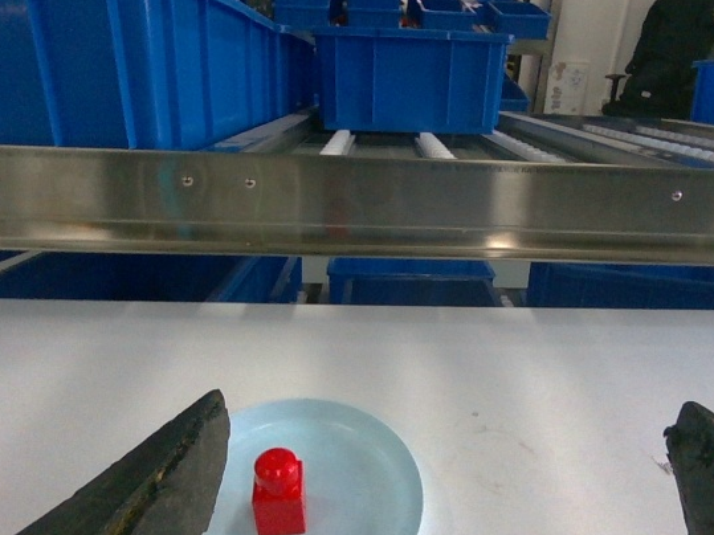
Q: Would the red block near (280, 482) go between two walls 15 millimetres apart?
A: no
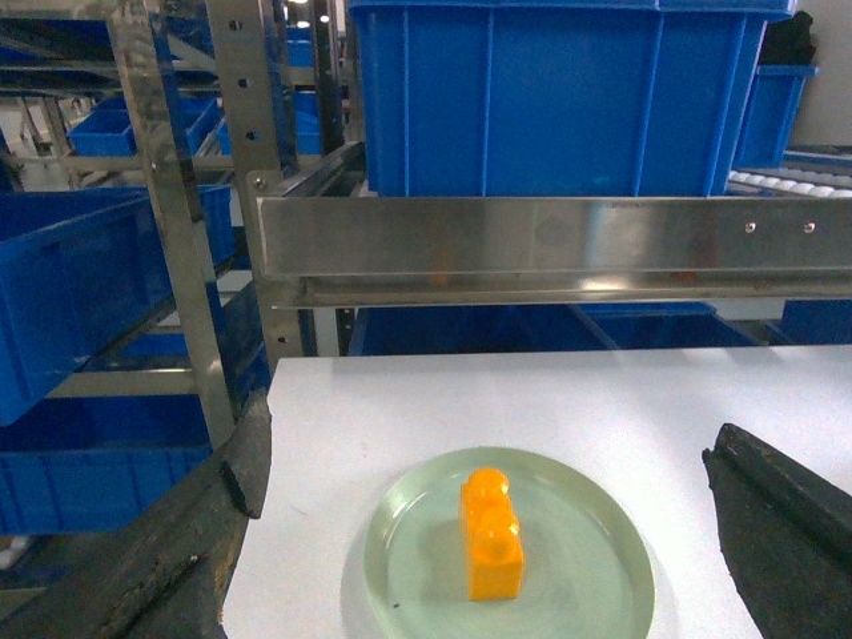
Q: Would the orange-yellow two-stud block near (489, 525) go between two walls 10 millimetres apart?
A: no
